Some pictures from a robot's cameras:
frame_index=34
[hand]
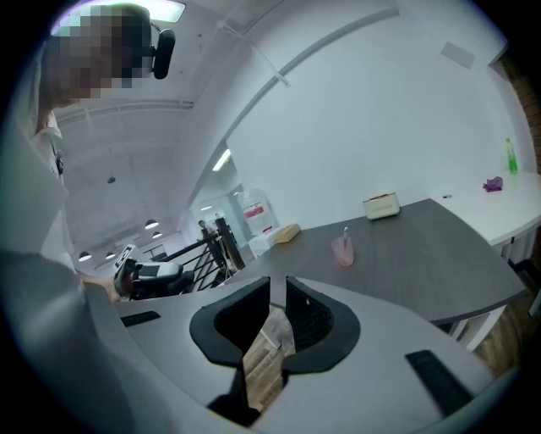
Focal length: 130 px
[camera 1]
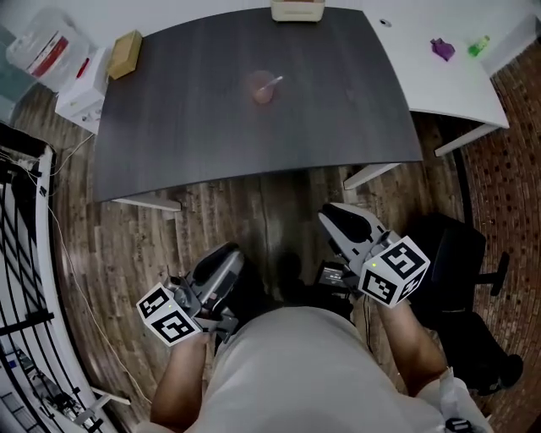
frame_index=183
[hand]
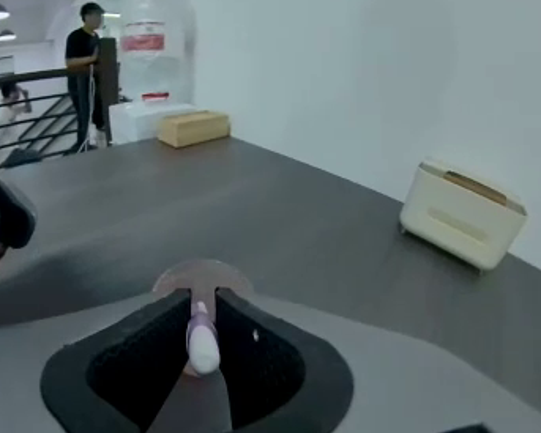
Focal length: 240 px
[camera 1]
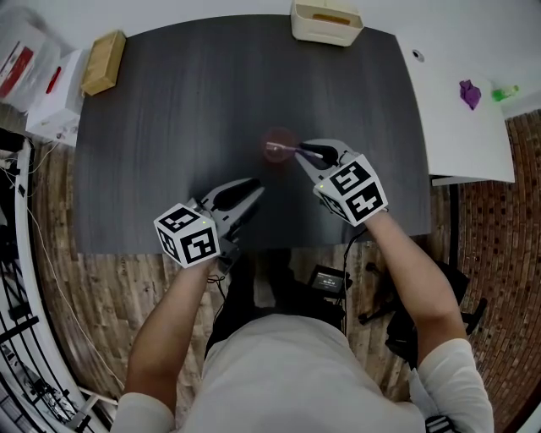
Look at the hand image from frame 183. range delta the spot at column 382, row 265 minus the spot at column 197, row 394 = 18.5 cm
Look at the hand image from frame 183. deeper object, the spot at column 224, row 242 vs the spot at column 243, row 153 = The spot at column 243, row 153
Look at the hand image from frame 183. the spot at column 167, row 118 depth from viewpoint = 61.8 cm
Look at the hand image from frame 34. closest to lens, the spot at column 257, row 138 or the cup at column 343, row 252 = The cup at column 343, row 252
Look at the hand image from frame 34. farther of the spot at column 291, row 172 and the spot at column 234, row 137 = The spot at column 234, row 137
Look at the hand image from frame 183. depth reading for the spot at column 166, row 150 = 59.3 cm
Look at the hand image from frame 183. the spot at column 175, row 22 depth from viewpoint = 57.3 cm
